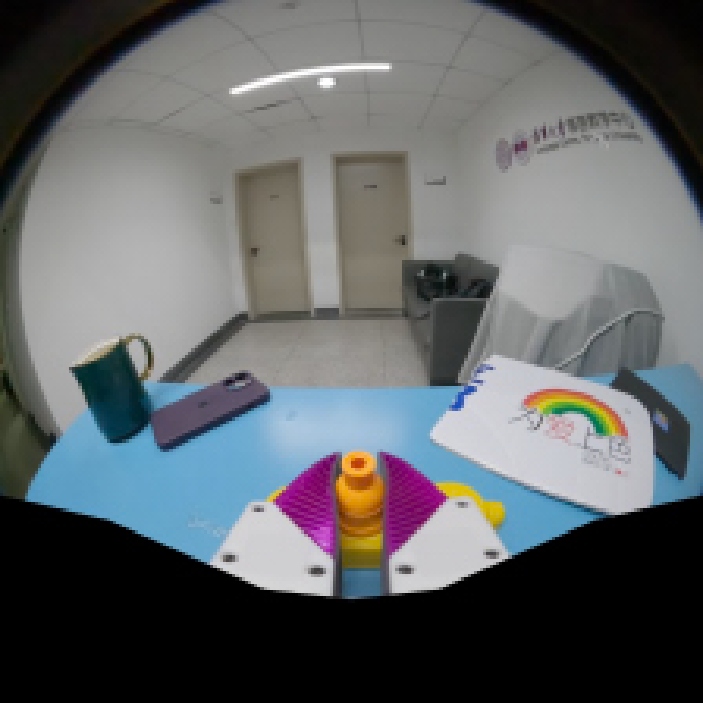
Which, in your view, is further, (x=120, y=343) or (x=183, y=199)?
(x=183, y=199)

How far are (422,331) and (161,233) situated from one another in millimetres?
2407

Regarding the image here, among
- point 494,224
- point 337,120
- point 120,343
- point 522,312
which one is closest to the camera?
point 120,343

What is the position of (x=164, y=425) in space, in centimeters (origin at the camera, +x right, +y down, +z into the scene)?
(-22.4, 8.9, 26.3)

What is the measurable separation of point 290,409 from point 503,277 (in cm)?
91.7

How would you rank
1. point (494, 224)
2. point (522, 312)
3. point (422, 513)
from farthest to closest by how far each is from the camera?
point (494, 224)
point (522, 312)
point (422, 513)

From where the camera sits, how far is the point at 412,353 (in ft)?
7.810

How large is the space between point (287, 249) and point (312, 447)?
3446 mm

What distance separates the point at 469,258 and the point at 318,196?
1.903m

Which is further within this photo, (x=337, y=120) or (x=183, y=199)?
(x=337, y=120)

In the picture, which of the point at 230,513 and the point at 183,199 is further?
the point at 183,199

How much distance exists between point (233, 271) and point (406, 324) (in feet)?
7.636

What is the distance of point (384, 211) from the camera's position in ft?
10.019

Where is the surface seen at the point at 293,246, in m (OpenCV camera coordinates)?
(-0.749, -1.334, 3.285)

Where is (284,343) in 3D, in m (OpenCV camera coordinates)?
(-0.691, -0.072, 2.737)

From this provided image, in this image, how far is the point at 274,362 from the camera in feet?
7.676

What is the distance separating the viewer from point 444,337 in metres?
1.526

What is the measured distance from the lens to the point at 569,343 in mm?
518

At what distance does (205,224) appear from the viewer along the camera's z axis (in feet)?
8.392

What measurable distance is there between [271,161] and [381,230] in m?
1.702

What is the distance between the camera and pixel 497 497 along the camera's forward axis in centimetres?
18.1

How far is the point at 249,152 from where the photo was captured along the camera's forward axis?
2.680 m

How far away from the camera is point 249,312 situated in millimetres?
3517
